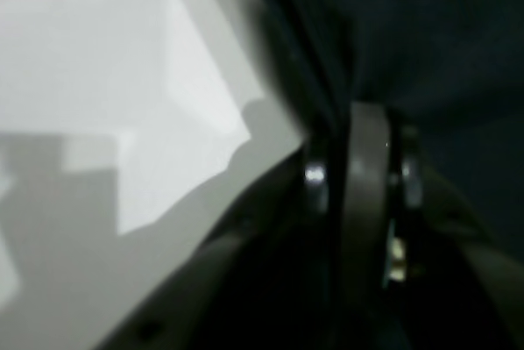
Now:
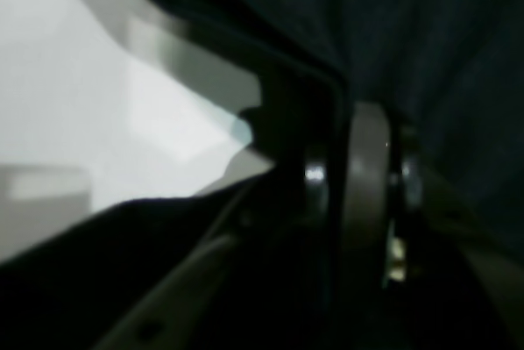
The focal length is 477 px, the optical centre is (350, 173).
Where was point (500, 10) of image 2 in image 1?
out of view
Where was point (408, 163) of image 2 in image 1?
on the gripper
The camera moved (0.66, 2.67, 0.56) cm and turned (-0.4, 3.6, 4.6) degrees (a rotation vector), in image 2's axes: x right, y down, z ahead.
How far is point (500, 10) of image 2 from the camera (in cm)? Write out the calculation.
In image 1: out of view, so can't triangulate
Depth by eye: about 16.0 cm
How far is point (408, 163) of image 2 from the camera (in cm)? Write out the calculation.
In image 1: it moves with the camera, so can't triangulate
Depth by eye: about 9.8 cm
